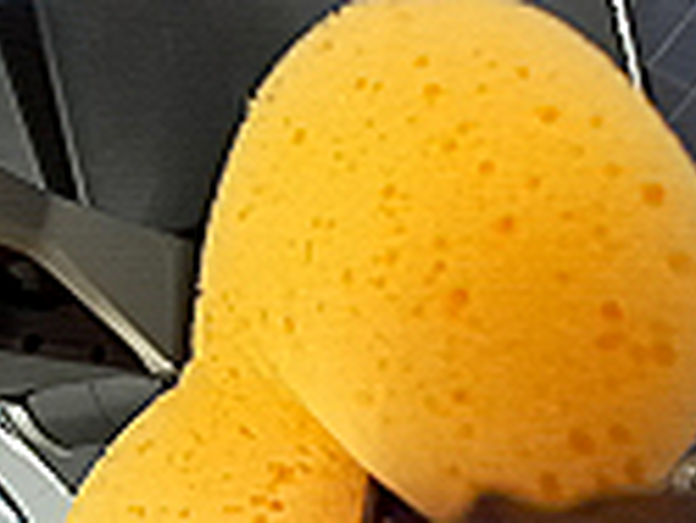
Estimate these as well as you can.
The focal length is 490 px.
How much farther than point <114, 275> is point <41, 125> from the camera?
[A] 22.7 centimetres
[B] 10.2 centimetres
[C] 15.3 centimetres
C
Point <219, 141> closer than 21 centimetres to the lens?
[A] Yes
[B] No
B
Is the distance from the camera to point <164, 342> greater than the distance to point <136, 91>?
[A] No
[B] Yes
A
Estimate the real-world distance between point <136, 91> and point <130, 97>. Answer in centimeters.
0.8 centimetres
I need the actual distance from point <41, 125> to point <114, 275>, not the on-screen one.
[A] 5.2 centimetres
[B] 11.1 centimetres
[C] 50.9 centimetres
[D] 23.8 centimetres
D
Not the pixel distance, the real one: how far is point <219, 141> from point <64, 91>?
[A] 16.6 centimetres
[B] 8.9 centimetres
[C] 31.1 centimetres
A
Need depth of point <64, 91> from the camera.
[A] 41.5 centimetres
[B] 75.5 centimetres
A
